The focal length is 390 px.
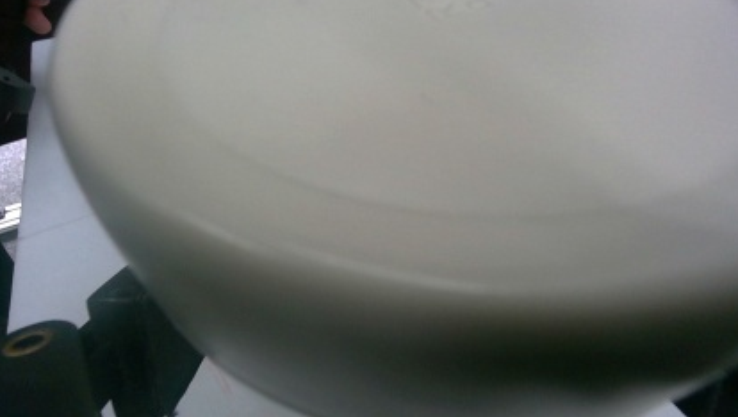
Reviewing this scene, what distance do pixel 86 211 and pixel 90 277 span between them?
5.1 centimetres

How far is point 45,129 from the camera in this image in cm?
27.4

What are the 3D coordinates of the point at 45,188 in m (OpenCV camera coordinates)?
(-0.205, -0.013, 0.244)

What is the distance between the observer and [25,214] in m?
0.230

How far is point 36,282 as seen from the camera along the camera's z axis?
20.1 cm

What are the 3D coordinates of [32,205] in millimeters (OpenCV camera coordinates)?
(-204, -2, 235)

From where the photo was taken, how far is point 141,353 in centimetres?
6.2

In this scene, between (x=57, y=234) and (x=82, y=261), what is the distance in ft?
0.096

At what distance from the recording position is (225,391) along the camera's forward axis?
165mm

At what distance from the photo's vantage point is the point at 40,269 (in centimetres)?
20.5

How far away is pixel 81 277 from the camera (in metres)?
0.203

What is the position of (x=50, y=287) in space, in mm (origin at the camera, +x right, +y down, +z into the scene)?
(-164, 41, 199)

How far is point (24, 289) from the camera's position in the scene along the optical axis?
198mm

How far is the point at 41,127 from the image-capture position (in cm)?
27.4
